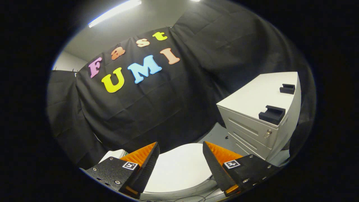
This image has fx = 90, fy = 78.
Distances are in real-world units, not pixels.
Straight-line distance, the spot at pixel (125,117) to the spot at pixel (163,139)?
Around 0.519 metres.

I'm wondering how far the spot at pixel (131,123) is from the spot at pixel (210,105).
Around 0.980 metres.

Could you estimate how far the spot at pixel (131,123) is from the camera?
Around 0.891 metres.

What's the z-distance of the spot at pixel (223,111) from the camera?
Around 0.409 metres.

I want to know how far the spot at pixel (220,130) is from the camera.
Around 1.047 metres.

